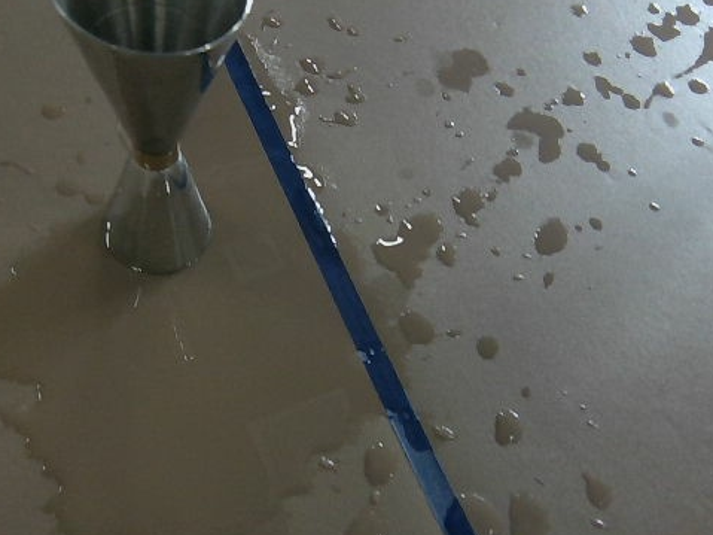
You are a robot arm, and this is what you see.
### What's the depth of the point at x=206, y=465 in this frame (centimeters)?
Roughly 22.9cm

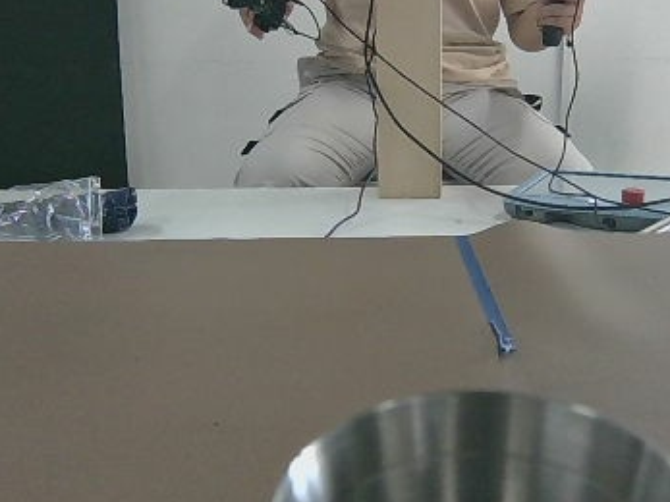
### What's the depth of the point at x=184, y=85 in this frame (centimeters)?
Roughly 252.0cm

